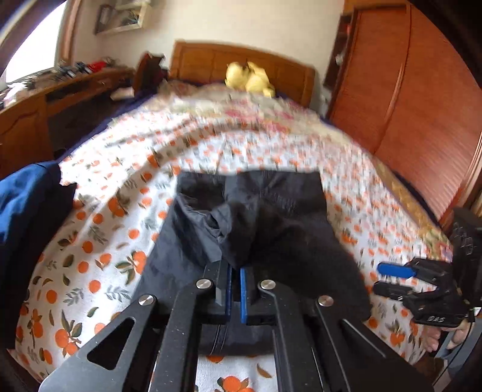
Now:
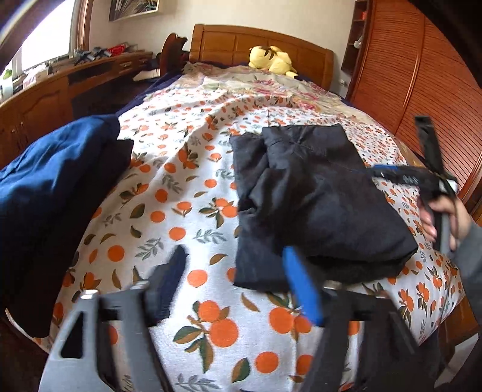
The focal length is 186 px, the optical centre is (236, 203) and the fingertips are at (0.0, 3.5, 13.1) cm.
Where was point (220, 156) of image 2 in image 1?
[151, 201]
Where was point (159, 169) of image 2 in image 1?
[88, 220]
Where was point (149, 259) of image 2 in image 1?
[72, 306]
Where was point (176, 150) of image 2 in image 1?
[110, 196]
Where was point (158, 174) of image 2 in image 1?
[86, 225]
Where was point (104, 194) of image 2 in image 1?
[48, 240]
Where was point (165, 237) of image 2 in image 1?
[86, 288]
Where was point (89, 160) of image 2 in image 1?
[32, 212]
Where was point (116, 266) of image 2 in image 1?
[51, 307]
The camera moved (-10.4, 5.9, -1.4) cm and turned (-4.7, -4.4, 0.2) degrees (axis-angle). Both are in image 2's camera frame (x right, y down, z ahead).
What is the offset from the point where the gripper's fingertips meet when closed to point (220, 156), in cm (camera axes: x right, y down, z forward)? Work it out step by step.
Same point in image 1: (151, 201)
Lens distortion: too large to triangulate
Depth by eye ≈ 35.2 cm
Right of the camera ≈ -3.2 cm
Down from the camera ≈ -9.2 cm
Offset = (right, down, depth) − fingertips = (-3.2, -9.2, 35.2) − (0.0, 3.5, 13.1) = (-3.2, -12.7, 22.1) cm
Between the fingers? no
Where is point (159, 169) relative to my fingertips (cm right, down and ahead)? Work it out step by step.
Same point in image 1: (88, 220)
Lens distortion: too large to triangulate
Depth by eye ≈ 26.4 cm
Right of the camera ≈ -11.8 cm
Down from the camera ≈ -5.1 cm
Offset = (right, down, depth) − fingertips = (-11.8, -5.1, 26.4) − (0.0, 3.5, 13.1) = (-11.8, -8.6, 13.3) cm
Between the fingers? no
